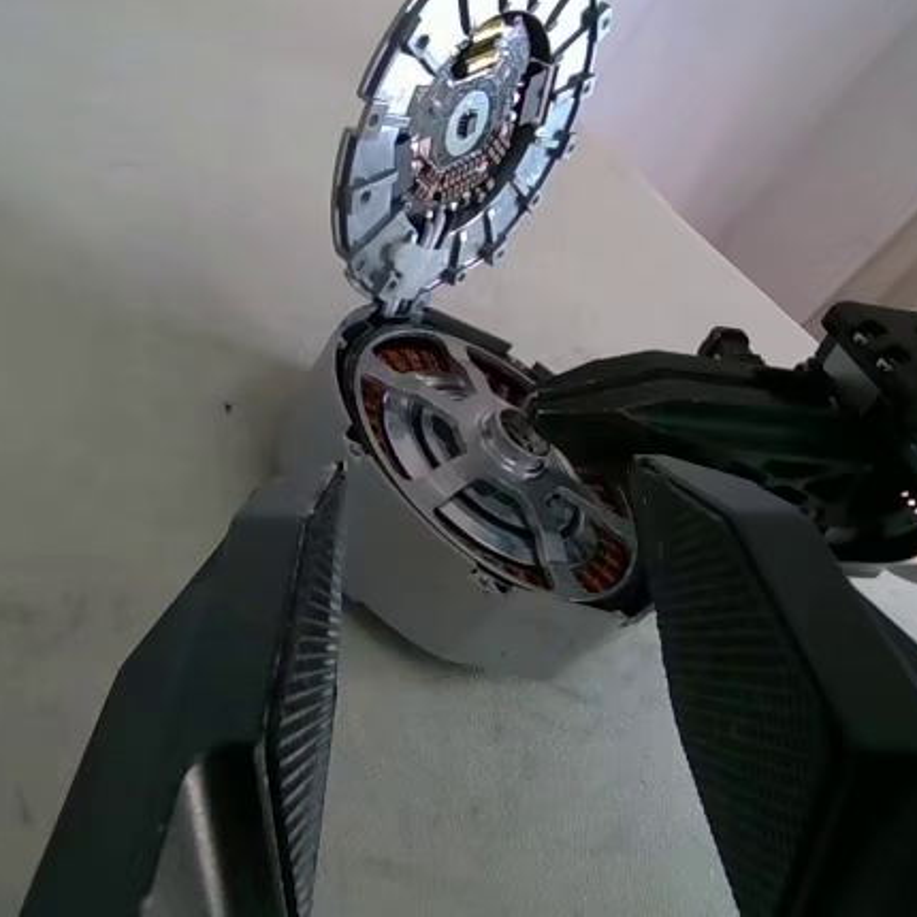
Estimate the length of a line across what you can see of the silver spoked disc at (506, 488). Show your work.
Actual size ≈ 7.8 cm
Opposite edges: (385, 331), (594, 601)
Size in pixels = sqrt((594 - 385)^2 + (601 - 331)^2) = 341 px
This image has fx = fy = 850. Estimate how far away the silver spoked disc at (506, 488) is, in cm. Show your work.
Distance from the camera = focal length * actual size / size in pixels = 850 * 7.8 / 341 = 19.4 cm
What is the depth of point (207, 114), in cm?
28.7
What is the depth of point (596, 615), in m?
0.166
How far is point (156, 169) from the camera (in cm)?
24.5
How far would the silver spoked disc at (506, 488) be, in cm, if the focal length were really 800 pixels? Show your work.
Distance from the camera = focal length * actual size / size in pixels = 800 * 7.8 / 341 = 18.3 cm
